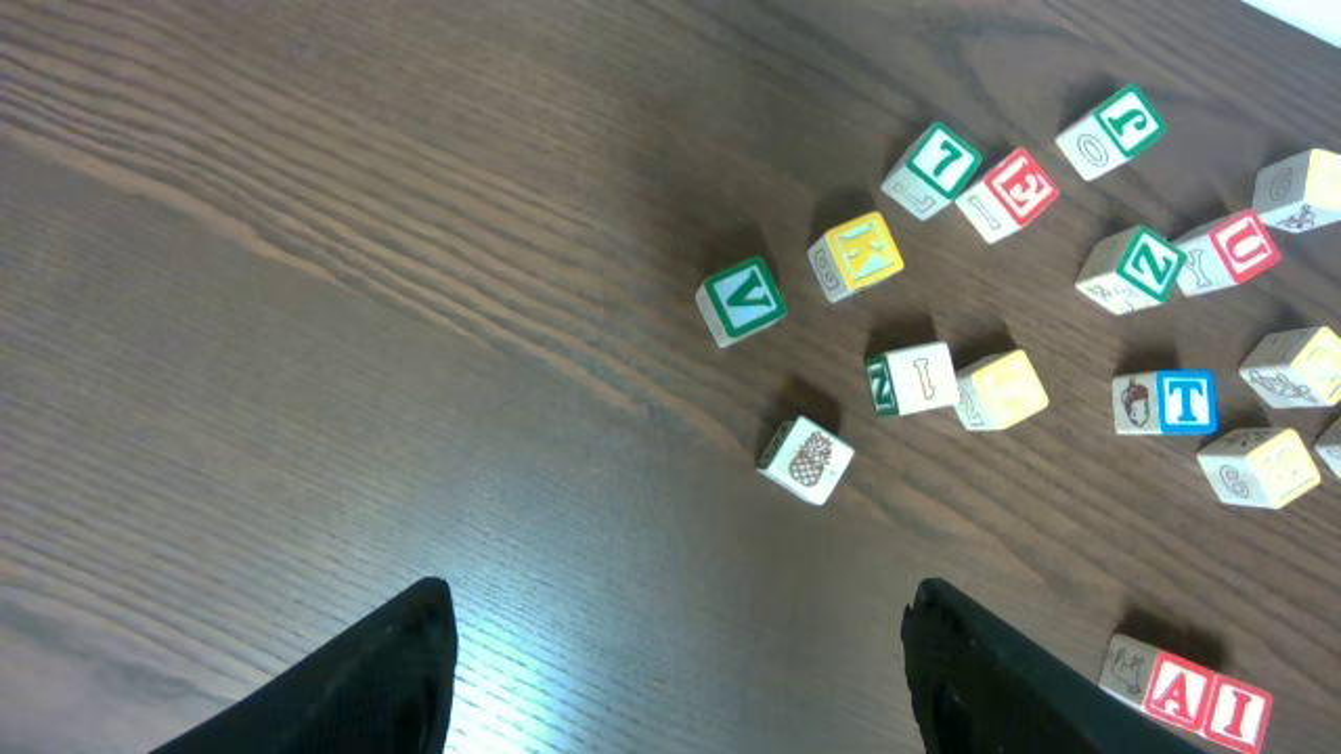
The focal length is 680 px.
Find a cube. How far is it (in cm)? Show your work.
Pixel: (1119, 128)
Edges: (1095, 110), (1130, 159)
Size in pixels = √((1130 − 1095)² + (159 − 110)²) = 60 px
True size ≈ 3.0 cm
Distance from the camera = focal length × true size ÷ size in pixels = 680 × 3.0 ÷ 60 = 34.0 cm
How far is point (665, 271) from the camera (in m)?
0.34
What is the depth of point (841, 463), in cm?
30.5
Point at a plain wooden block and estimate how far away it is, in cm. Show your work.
Pixel: (1291, 365)
Edges: (1290, 331), (1290, 407)
Size in pixels = 407 − 331 = 76 px
True size ≈ 3.9 cm
Distance from the camera = focal length × true size ÷ size in pixels = 680 × 3.9 ÷ 76 = 34.9 cm
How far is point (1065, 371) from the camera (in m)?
0.35
